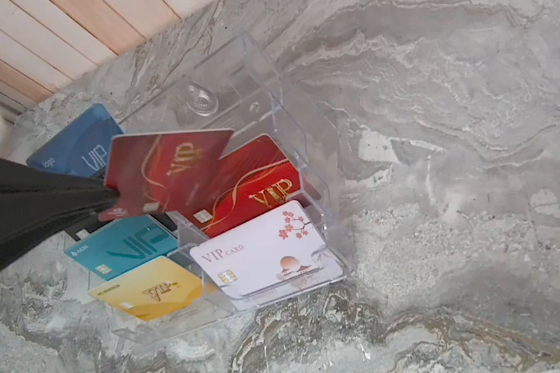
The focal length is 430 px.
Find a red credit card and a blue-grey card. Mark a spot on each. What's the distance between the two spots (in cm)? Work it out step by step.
Red credit card: at (163, 167), depth ≈ 21.2 cm
Blue-grey card: at (74, 151), depth ≈ 28.9 cm
Difference across the image ≈ 9.3 cm
Depth difference = 28.9 − 21.2 = 7.7 cm
Distance = √(difference across the image² + depth difference²) = √(9.3² + 7.7²) = 12.1 cm
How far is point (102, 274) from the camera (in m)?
0.326
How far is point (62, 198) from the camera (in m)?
0.186
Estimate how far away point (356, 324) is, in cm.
25.0
